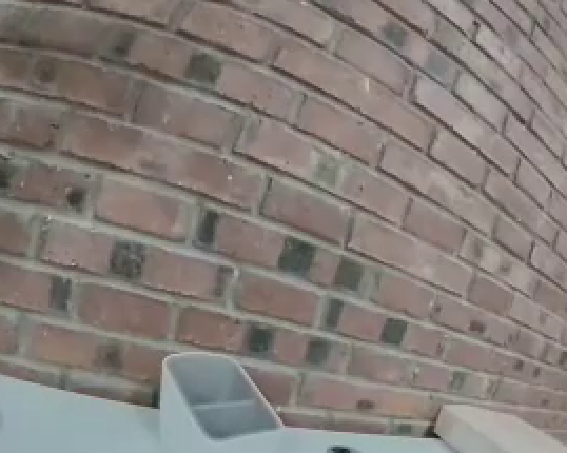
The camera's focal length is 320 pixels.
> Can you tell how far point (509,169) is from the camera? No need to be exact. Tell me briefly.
Point (509,169) sits about 491 millimetres away.
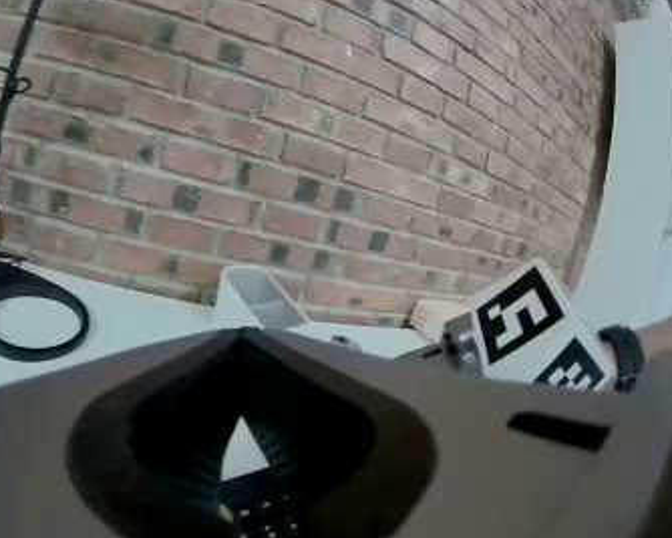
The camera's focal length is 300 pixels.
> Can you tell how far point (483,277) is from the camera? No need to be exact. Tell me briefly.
Point (483,277) sits about 837 millimetres away.
